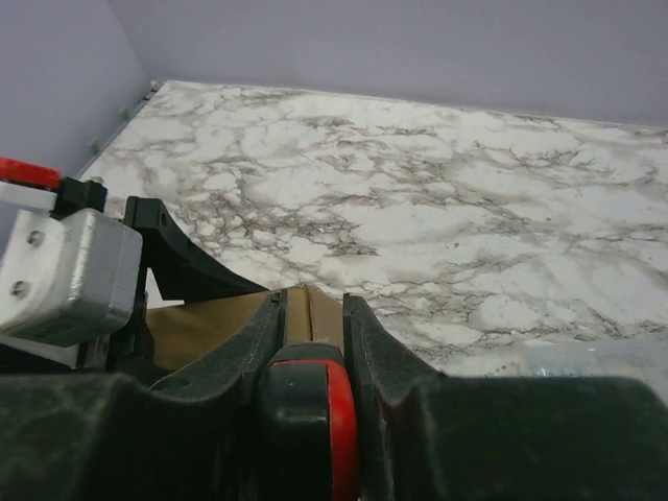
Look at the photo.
I want to know how far the surface at (84, 363) is from the camera. Measure in millimetres.
Roughly 187 mm
How far are the surface at (134, 85) and the surface at (597, 57) from each other, in millimetres?
Roughly 855 mm
camera-to-surface at (134, 85) minus camera-to-surface at (597, 57), in millimetres?
Roughly 281 mm
